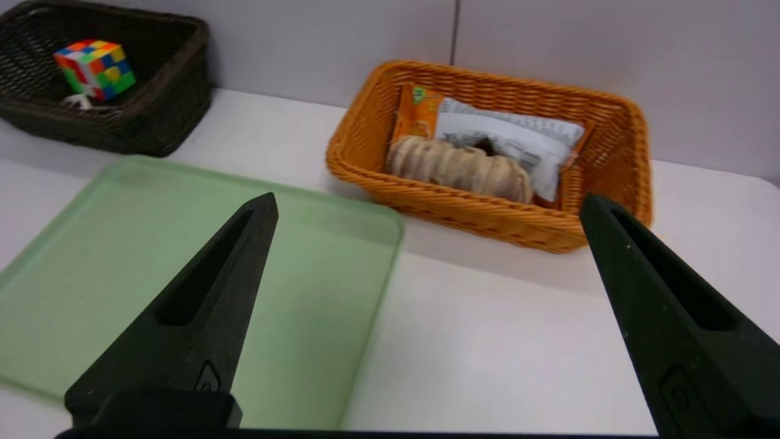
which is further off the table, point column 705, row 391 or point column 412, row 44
point column 705, row 391
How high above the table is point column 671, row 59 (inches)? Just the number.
5.1
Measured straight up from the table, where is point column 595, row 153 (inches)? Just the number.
1.4
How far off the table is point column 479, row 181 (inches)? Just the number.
3.0
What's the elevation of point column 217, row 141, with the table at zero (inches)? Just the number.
0.0
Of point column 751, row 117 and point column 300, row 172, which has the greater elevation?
point column 751, row 117
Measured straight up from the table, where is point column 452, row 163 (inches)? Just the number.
3.1
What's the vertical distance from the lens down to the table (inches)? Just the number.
13.7
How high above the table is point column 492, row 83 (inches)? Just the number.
3.3
